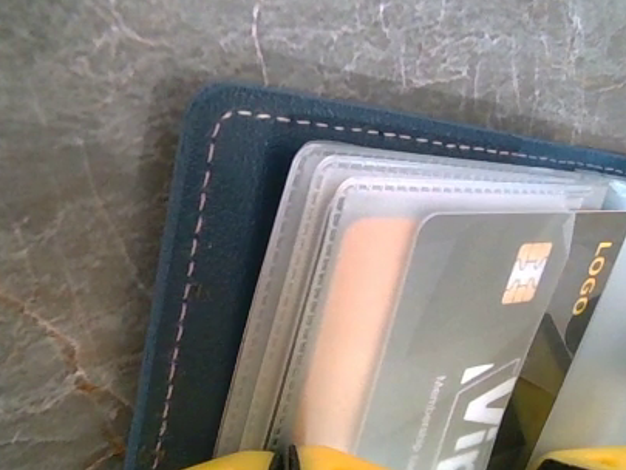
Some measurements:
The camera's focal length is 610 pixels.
Q: For this image, determine the depth of the point at x=612, y=0.
A: 11.0 cm
Q: From the camera's point of view, which is nearer: the point at x=458, y=45 or the point at x=57, y=297?
A: The point at x=57, y=297
Q: I need the actual distance from the point at x=57, y=297 to the point at x=99, y=458, not the on-screen one.
A: 2.7 cm
Q: The point at x=99, y=458 is how far from the camera?
A: 8.6 cm
Q: Tell me how far it is between the point at x=37, y=197 and the point at x=173, y=6.
A: 2.7 cm
Q: Check: the point at x=37, y=197 nearer than 4 cm to camera? Yes or no?
A: No
